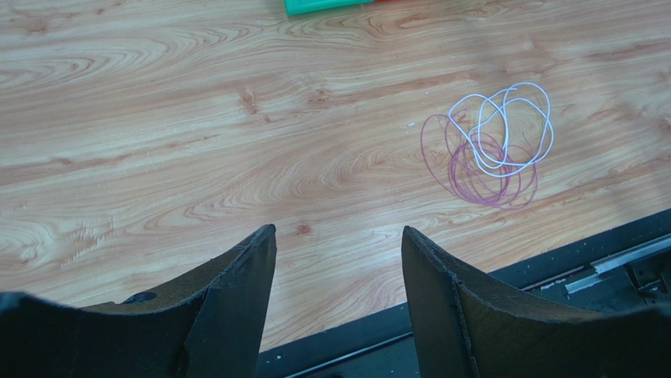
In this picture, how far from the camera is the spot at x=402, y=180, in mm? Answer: Depth: 434 millimeters.
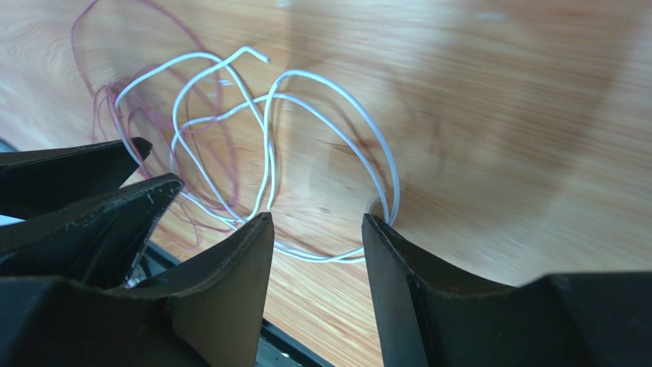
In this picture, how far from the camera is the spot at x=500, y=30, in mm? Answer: Depth: 87 millimeters.
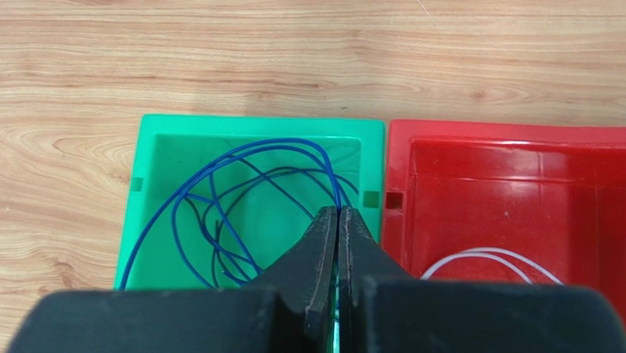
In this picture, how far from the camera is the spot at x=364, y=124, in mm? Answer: Depth: 173 millimeters.
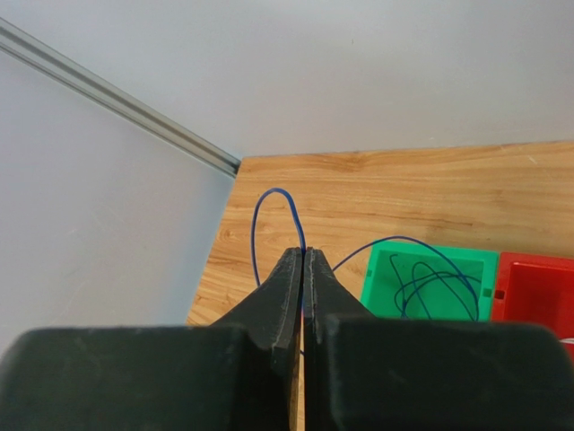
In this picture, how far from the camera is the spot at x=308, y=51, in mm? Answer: Depth: 368 millimeters.
